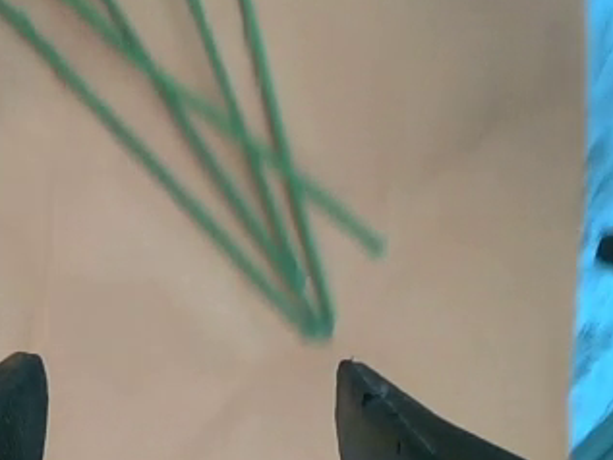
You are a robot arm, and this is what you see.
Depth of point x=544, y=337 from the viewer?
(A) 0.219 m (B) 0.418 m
B
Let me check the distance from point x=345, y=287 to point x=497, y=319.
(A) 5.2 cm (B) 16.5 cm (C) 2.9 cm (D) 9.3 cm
D
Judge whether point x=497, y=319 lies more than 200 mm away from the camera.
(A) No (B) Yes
B
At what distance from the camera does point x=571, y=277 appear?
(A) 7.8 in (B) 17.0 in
B
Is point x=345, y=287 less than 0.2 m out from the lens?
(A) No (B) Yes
A
